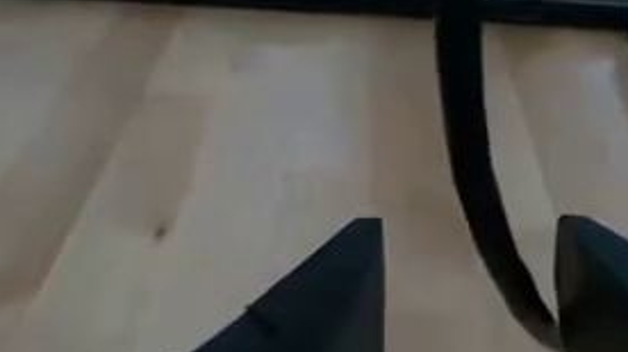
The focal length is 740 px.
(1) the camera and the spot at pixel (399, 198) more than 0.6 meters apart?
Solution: No
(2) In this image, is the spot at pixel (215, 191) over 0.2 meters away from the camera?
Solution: Yes
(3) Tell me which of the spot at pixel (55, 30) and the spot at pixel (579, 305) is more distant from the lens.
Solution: spot at pixel (55, 30)
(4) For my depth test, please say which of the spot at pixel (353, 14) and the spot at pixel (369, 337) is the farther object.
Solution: spot at pixel (353, 14)
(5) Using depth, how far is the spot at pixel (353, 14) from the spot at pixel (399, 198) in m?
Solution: 0.207
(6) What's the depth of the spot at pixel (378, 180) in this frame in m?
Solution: 0.358
